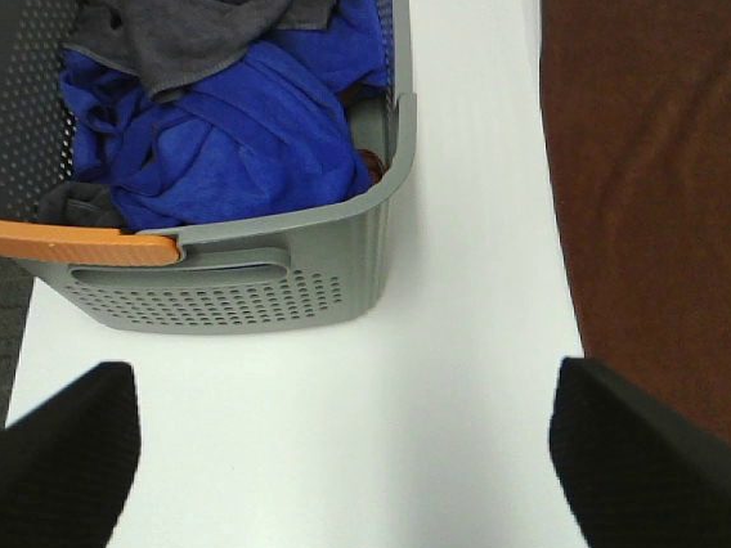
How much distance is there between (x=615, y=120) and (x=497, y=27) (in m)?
0.141

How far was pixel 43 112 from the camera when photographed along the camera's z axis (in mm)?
441

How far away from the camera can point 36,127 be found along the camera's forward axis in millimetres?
429

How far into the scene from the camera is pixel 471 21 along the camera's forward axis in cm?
59.6

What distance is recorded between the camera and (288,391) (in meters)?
0.459

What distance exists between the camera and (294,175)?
1.446 feet

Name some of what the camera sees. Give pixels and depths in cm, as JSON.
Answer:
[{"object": "orange handle", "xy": [13, 234], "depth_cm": 29.8}]

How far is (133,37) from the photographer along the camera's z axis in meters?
0.471

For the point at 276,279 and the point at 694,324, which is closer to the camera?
the point at 276,279

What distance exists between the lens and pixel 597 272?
492 millimetres

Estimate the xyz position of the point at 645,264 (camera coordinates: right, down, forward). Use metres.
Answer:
(0.213, -0.008, 0.494)

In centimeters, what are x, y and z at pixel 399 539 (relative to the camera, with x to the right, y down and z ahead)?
(2.1, 16.9, 42.0)

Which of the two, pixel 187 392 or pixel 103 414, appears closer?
pixel 103 414

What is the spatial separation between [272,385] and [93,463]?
364 millimetres

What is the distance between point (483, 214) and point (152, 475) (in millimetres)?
312

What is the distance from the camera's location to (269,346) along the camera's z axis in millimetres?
472

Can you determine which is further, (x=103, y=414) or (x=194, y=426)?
(x=194, y=426)

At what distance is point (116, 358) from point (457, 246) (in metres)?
0.272
